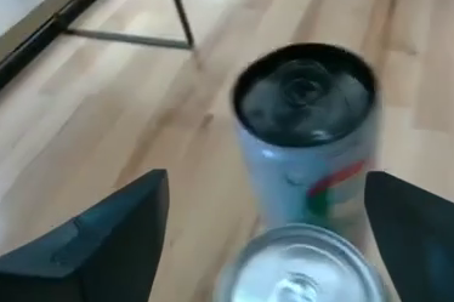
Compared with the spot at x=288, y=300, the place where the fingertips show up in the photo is higher.
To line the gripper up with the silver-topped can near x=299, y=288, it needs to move 12 millimetres right.
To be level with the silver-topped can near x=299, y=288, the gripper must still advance 6 millimetres.
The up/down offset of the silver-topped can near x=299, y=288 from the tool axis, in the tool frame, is 41 millimetres down.
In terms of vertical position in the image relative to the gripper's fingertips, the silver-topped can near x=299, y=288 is further down.
